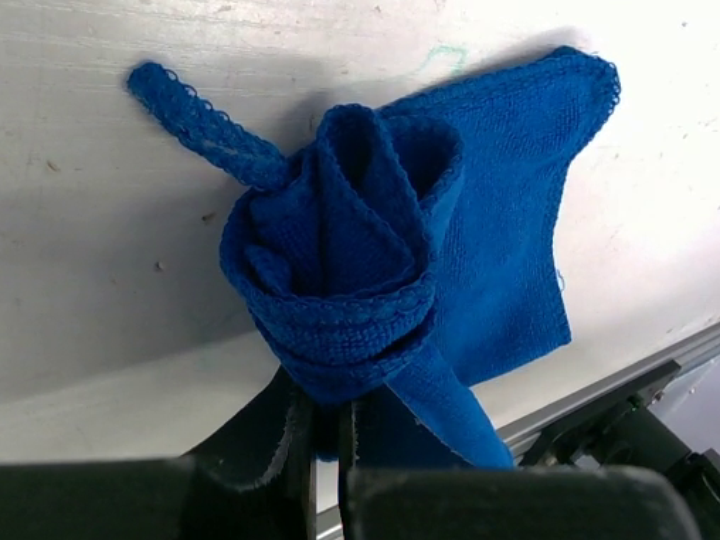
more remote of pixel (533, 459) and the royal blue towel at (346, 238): Pixel (533, 459)
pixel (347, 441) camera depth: 81 mm
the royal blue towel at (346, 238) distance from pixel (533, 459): 394 mm
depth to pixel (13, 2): 75 mm
